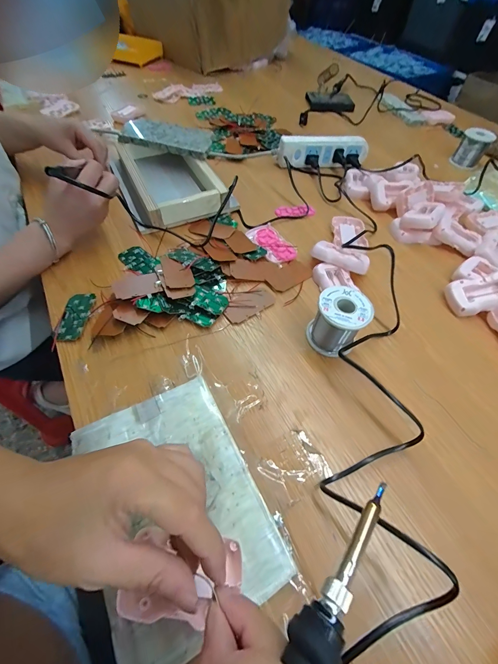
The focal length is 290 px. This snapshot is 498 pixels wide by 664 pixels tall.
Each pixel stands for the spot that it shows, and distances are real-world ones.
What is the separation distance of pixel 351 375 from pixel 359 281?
0.164m

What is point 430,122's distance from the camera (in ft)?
2.643

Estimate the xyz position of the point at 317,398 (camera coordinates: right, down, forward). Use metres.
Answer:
(0.077, 0.076, 0.329)

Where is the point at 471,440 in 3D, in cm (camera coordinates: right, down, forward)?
(24.3, 11.9, 31.6)

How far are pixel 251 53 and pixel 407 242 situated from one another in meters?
1.020

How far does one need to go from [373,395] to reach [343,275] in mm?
181

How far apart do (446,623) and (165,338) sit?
370 millimetres

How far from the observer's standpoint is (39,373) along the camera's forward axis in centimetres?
57.2

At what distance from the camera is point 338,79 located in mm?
919

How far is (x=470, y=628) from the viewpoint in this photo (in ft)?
0.752

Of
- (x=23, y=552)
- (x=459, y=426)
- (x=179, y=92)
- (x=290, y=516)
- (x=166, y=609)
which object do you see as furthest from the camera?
(x=179, y=92)

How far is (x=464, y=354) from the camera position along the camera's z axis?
38.6cm

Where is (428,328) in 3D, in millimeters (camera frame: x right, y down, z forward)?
(251, -4, 405)

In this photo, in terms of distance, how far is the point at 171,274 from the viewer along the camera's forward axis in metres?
0.391

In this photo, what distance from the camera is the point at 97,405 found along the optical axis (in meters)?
0.312

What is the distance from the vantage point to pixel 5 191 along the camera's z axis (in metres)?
0.454

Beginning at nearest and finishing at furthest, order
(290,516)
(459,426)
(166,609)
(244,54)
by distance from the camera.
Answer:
1. (166,609)
2. (290,516)
3. (459,426)
4. (244,54)

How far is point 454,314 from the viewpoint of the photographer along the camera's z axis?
41.5 centimetres

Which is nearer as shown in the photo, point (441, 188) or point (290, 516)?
point (290, 516)

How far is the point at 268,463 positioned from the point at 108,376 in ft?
0.647

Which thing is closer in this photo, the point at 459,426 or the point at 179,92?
the point at 459,426

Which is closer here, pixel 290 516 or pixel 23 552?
pixel 23 552

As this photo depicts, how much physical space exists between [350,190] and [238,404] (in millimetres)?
490
